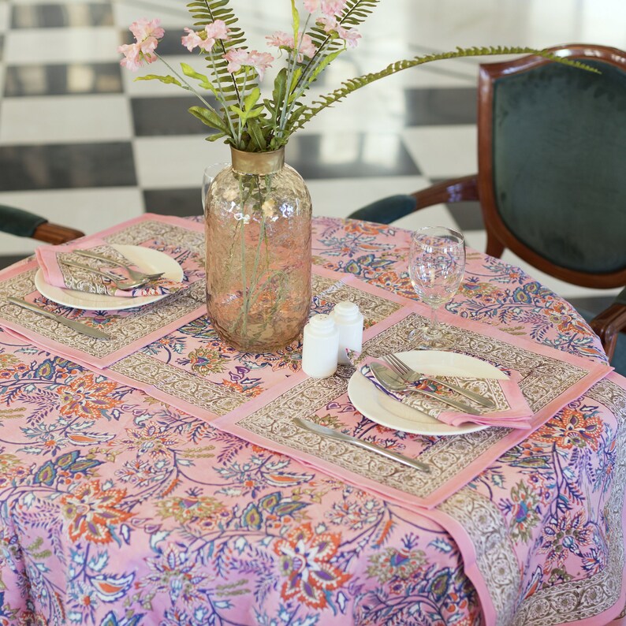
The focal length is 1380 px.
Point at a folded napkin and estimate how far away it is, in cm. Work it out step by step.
Pixel: (445, 414)
Opposite edges: (348, 357), (531, 412)
Size in the image = sqrt((531 - 348)^2 + (412 - 357)^2) = 191 px
Physical size ≈ 25.6 cm
Distance from the camera = focal length * physical size / size in the image = 1380 * 25.6 / 191 = 185.0 cm
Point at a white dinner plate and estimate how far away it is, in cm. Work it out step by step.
Pixel: (411, 415)
Opposite edges: (357, 410), (497, 369)
Size in the image = sqrt((497 - 357)^2 + (410 - 369)^2) = 146 px
Physical size ≈ 19.9 cm
Distance from the camera = focal length * physical size / size in the image = 1380 * 19.9 / 146 = 188.1 cm
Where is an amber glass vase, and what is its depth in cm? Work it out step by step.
Pixel: (258, 252)
Opposite edges: (258, 153), (259, 352)
Size in the image = sqrt((259 - 258)^2 + (352 - 153)^2) = 199 px
Physical size ≈ 28.0 cm
Distance from the camera = focal length * physical size / size in the image = 1380 * 28.0 / 199 = 194.2 cm
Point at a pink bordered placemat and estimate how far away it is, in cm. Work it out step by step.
Pixel: (433, 450)
Opposite edges: (215, 425), (609, 368)
Size in the image = sqrt((609 - 215)^2 + (425 - 368)^2) = 398 px
Physical size ≈ 53.6 cm
Distance from the camera = focal length * physical size / size in the image = 1380 * 53.6 / 398 = 185.8 cm
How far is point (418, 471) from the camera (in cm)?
175.4
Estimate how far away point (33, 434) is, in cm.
181.7
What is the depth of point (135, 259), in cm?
225.6
